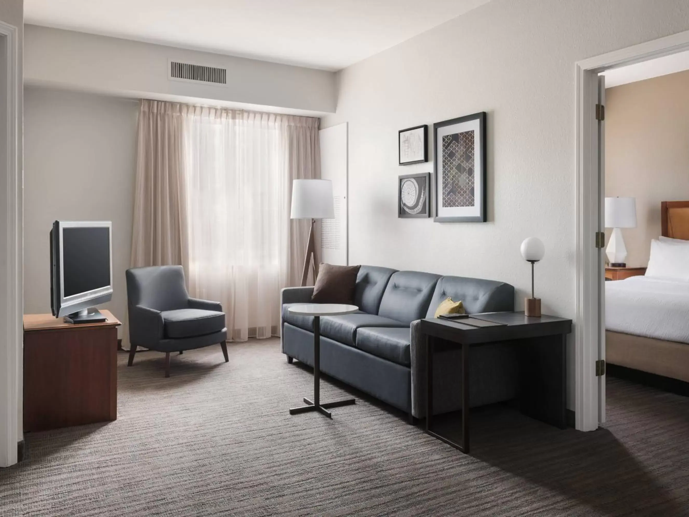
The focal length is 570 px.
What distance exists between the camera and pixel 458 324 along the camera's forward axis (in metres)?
3.18

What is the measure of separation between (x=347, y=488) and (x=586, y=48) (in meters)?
2.76

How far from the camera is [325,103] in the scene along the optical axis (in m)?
6.08

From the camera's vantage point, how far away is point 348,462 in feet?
9.47

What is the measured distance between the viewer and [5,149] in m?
2.79

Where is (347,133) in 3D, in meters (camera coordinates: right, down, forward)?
(0.03, -1.30, 5.93)

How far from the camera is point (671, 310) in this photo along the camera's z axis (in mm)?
4143

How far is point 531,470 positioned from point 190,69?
451cm

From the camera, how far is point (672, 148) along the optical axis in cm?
617

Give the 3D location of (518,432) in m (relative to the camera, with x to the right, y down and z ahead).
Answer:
(1.02, 1.02, 3.33)

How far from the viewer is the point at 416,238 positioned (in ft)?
16.1

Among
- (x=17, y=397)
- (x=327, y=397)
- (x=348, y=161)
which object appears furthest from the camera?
(x=348, y=161)

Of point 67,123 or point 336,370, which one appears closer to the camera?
point 336,370

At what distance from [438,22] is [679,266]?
133 inches

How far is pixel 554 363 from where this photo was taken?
135 inches

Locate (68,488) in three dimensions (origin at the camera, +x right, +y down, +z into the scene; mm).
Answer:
(-1266, 1055, 2576)

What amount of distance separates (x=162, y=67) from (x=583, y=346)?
429 cm

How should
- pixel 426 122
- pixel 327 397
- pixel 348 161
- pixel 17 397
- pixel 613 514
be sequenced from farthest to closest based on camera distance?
pixel 348 161, pixel 426 122, pixel 327 397, pixel 17 397, pixel 613 514

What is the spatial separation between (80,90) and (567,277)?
14.6ft

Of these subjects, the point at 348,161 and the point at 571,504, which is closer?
the point at 571,504

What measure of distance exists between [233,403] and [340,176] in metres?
2.95

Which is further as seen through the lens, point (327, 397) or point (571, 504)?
point (327, 397)

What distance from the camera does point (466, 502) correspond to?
2480 millimetres
